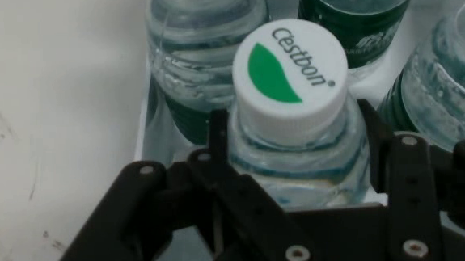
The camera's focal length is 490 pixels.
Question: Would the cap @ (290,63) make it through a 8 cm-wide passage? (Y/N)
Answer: Y.

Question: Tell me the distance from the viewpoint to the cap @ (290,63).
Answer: 14.4 cm.

